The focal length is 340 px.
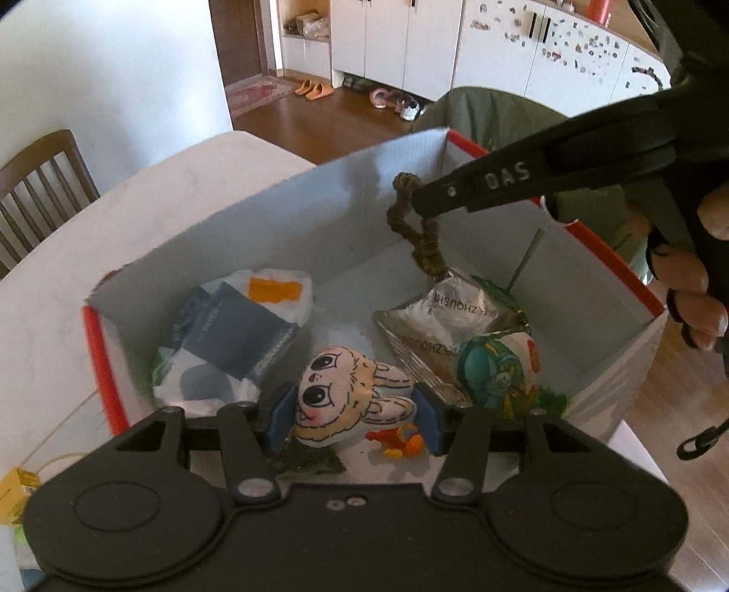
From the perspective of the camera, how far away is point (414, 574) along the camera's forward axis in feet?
0.125

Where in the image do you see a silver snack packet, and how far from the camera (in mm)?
(447, 314), 216 mm

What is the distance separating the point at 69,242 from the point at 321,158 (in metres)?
1.522

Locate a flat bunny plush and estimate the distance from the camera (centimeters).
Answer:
(351, 396), 14.0 centimeters

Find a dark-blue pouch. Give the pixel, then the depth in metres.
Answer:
[236,337], 0.183 metres

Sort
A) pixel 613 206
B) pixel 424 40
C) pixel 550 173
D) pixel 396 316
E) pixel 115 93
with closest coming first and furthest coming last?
pixel 550 173, pixel 396 316, pixel 613 206, pixel 115 93, pixel 424 40

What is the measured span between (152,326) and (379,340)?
0.158 m

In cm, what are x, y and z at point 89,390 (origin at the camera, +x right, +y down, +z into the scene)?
(-23.4, 7.0, 22.0)

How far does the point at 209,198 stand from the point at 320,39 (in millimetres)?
2363

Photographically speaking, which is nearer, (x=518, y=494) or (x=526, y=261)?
(x=518, y=494)

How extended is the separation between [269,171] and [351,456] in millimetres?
321

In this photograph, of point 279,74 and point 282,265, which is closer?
point 282,265

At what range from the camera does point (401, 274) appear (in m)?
0.283

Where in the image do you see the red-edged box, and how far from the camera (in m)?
[98, 346], 0.132 m

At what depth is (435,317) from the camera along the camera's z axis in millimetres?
216

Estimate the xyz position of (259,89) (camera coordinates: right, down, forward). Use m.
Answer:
(-0.790, -1.757, 2.200)

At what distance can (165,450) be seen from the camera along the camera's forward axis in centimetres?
6.6

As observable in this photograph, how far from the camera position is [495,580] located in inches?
1.38

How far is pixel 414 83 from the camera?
65.95 inches

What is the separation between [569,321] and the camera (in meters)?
0.221

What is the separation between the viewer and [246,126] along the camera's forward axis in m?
1.870
